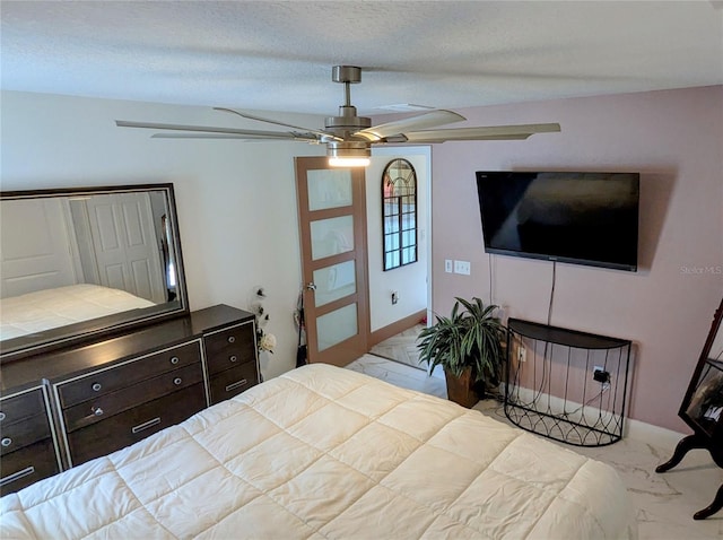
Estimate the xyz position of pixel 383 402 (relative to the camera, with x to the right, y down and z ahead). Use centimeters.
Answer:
(11, 69, 242)

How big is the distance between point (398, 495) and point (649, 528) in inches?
66.0

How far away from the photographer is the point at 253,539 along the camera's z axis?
1.59m

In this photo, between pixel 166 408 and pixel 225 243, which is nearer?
pixel 166 408

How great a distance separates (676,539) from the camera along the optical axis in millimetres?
2422

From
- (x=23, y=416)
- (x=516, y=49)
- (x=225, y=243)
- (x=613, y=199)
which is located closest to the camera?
(x=516, y=49)

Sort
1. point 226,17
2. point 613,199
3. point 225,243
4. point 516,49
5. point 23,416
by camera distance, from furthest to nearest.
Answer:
point 225,243
point 613,199
point 23,416
point 516,49
point 226,17

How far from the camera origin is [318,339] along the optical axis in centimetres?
436

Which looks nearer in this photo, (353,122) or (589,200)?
(353,122)

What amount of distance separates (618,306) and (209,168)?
10.1 ft

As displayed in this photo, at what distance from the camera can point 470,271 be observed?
3.92 m

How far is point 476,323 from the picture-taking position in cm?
364

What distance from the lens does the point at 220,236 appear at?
3.56 m

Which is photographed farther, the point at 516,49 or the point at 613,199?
the point at 613,199

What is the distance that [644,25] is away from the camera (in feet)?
4.35

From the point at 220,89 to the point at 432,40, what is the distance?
4.55ft

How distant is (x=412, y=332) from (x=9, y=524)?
427 centimetres

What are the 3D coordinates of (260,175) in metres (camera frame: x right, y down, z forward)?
(-0.81, -0.76, 3.73)

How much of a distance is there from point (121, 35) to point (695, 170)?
3044 millimetres

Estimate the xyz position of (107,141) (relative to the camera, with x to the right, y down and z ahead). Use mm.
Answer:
(-1570, -794, 2875)

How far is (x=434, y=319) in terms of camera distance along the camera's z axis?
4.25m

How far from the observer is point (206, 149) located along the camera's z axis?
3.37 m

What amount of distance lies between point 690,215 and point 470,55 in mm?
2015
